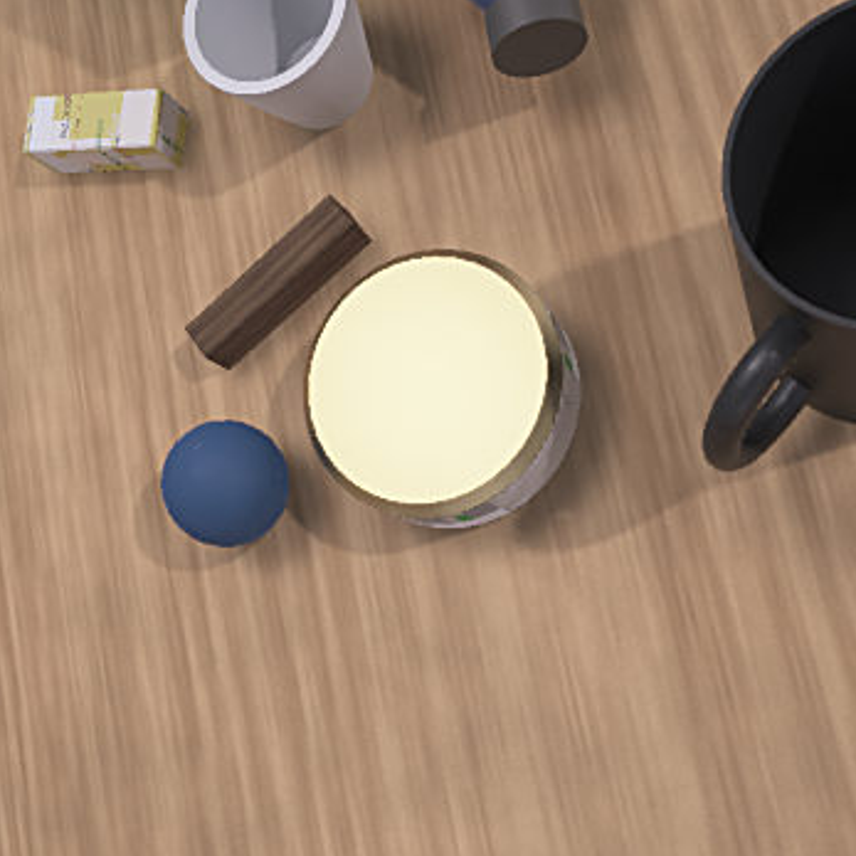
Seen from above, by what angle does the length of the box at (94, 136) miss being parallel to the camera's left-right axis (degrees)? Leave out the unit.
7
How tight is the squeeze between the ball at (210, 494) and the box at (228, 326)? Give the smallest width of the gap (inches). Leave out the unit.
1.0
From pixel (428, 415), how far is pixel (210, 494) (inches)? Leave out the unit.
2.9
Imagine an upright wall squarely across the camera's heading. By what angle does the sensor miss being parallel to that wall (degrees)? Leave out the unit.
67
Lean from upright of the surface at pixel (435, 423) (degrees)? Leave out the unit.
90
